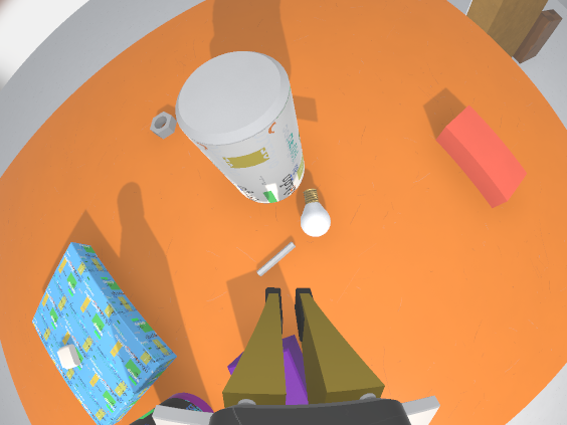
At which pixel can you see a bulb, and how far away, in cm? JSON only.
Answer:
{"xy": [314, 215], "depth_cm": 21.0}

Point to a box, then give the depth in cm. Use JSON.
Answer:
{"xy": [99, 337], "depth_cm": 20.1}

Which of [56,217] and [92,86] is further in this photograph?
[92,86]

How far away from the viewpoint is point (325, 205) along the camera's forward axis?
23.5 centimetres

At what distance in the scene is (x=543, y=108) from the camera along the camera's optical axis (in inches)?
8.82

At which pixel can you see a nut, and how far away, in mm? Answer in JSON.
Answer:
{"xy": [161, 122], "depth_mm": 277}

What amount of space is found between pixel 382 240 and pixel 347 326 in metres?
0.078

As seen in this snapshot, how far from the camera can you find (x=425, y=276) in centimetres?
20.9

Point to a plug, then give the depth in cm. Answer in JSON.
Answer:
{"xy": [68, 357], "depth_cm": 19.0}

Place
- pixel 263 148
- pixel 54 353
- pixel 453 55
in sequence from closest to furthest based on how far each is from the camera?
pixel 263 148 → pixel 54 353 → pixel 453 55

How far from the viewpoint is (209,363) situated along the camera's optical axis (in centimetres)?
21.6

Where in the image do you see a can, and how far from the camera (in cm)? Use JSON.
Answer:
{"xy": [244, 123], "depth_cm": 12.5}

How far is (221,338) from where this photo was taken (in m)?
0.220

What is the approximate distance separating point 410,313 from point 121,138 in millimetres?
372

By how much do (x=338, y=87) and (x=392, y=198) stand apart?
0.129 meters

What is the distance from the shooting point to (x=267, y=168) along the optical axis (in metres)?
0.168

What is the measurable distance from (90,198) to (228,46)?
10.21 inches

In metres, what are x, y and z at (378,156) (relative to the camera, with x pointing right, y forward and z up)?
(0.089, 0.239, 0.053)

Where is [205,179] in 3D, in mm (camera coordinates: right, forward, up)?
(-76, 257, 33)

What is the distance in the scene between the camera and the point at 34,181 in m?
0.309

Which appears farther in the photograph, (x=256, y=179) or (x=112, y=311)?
(x=112, y=311)

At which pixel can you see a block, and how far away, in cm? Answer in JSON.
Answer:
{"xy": [482, 157], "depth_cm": 19.8}

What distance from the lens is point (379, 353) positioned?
0.200m
